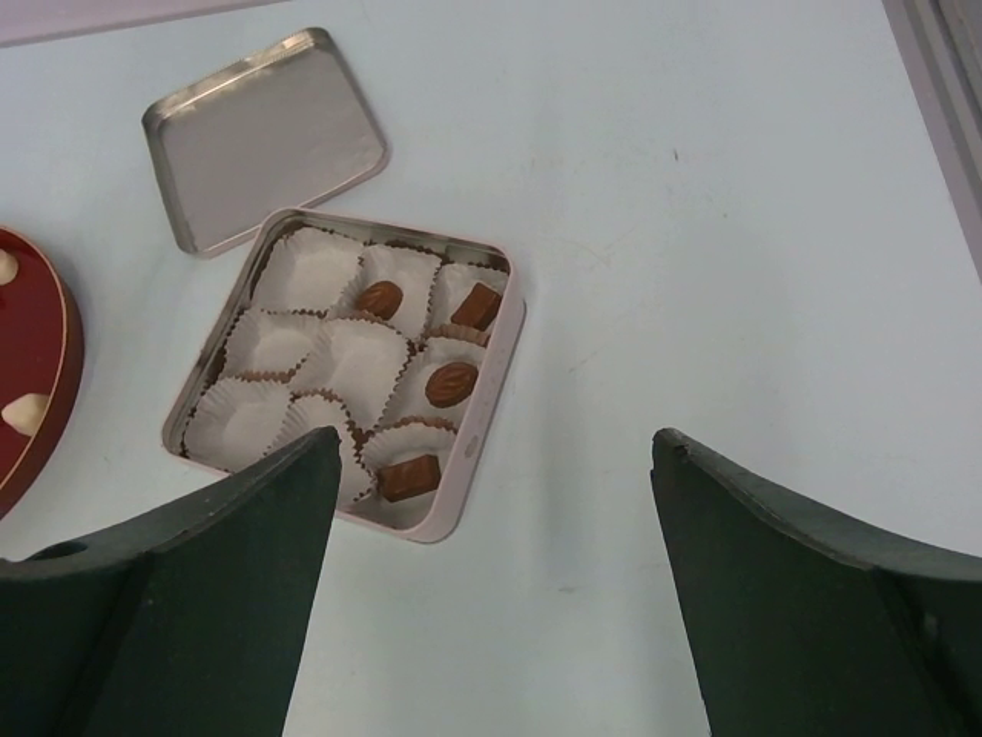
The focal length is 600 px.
(1) Drag the paper cup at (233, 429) horizontally toward the nearest side edge of the frame. Which of its sides is at the back, right or left?
A. right
B. left
Solution: A
(2) Suppose the paper cup stays put and the gripper edges right from the camera's view. Does the gap between them shrink?
A. yes
B. no
Solution: B
